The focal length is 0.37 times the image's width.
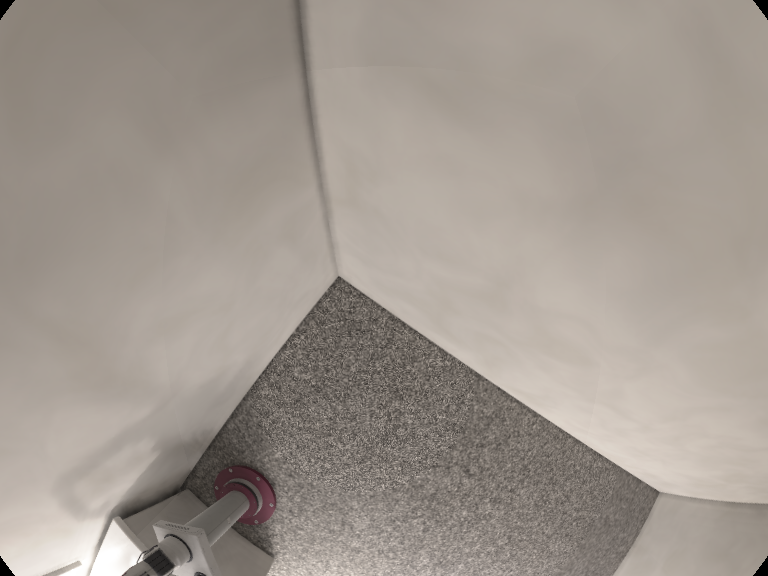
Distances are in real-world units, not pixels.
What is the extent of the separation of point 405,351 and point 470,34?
181.6cm

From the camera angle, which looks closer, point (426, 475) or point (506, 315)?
point (506, 315)

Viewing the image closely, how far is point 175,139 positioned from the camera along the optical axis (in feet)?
1.389

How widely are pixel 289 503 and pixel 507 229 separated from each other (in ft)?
6.836

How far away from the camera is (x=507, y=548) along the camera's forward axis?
4.642 feet

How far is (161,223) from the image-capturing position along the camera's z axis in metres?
0.520

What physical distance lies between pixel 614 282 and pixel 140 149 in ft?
3.637

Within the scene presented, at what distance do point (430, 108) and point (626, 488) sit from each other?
351.8 cm

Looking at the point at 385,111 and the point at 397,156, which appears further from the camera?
the point at 397,156

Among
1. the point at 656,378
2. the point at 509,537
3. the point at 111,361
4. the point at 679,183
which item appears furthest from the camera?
the point at 509,537

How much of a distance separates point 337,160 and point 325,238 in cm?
61.3

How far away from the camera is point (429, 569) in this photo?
1.350m

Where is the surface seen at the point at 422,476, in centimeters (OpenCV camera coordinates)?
(26.5, 129.7, 163.2)

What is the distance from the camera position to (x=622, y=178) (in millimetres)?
359

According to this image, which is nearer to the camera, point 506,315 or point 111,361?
point 111,361

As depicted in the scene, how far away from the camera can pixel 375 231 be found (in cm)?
115.5

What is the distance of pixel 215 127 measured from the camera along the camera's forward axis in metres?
0.497

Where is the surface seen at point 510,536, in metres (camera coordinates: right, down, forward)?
(1.003, 1.969, 1.457)

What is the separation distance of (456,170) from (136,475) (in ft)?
6.262

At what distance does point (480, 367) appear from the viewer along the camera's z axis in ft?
5.772

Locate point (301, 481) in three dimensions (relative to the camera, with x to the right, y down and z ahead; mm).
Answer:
(-563, 1321, 1556)

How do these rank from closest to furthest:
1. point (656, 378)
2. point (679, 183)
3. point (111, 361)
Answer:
point (679, 183), point (111, 361), point (656, 378)

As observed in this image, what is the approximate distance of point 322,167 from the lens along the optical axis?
98.2cm
